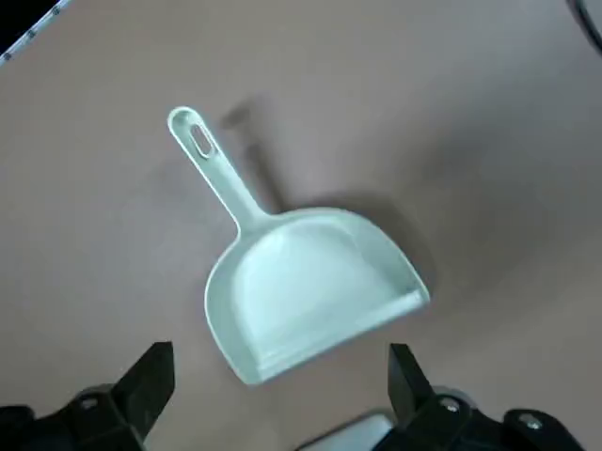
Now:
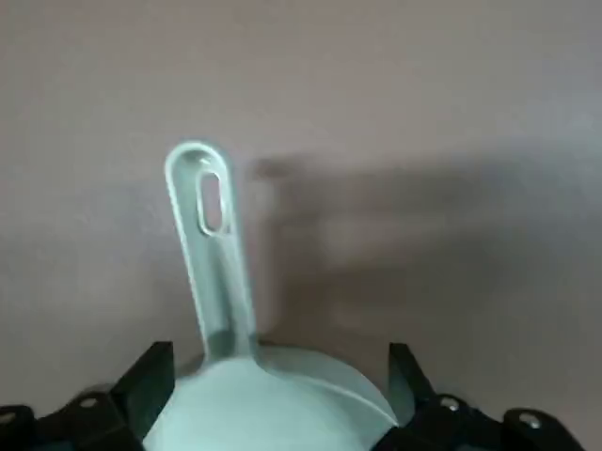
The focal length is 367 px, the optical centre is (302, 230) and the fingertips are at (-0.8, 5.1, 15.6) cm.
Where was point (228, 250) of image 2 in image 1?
[222, 163]
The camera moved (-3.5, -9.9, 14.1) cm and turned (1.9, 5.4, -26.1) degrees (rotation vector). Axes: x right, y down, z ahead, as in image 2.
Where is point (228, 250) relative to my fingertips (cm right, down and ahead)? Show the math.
Same point in image 1: (222, 163)
Lens distortion: small
With the camera's turn undone = (222, 163) rotated by (-1.9, -5.4, 26.1) degrees = (223, 137)
Parallax in y = 137 - 250 = -113 px
Pixels from centre = 137 - 230 = -93 px
Depth = (focal length · move down - pixels from centre · move ahead) / parallax = (367 · (-9.9) - (-93) · 14.1) / (-113) = (-3633.3 - (-1311.3)) / (-113) = -2322 / (-113) = 20.5 cm
Right of the camera = (x - centre x) · depth / focal length = (228 - 302) · 20.5 / 367 = -4.1 cm
Down from the camera = (y - centre y) · depth / focal length = (250 - 230) · 20.5 / 367 = 1.1 cm
From the fingertips = (right, down, depth) - fingertips = (-4.1, 1.1, 20.5) - (-0.8, 5.1, 15.6) = (-3.3, -4.0, 4.9) cm
Would closing now pinch that exact spot? no
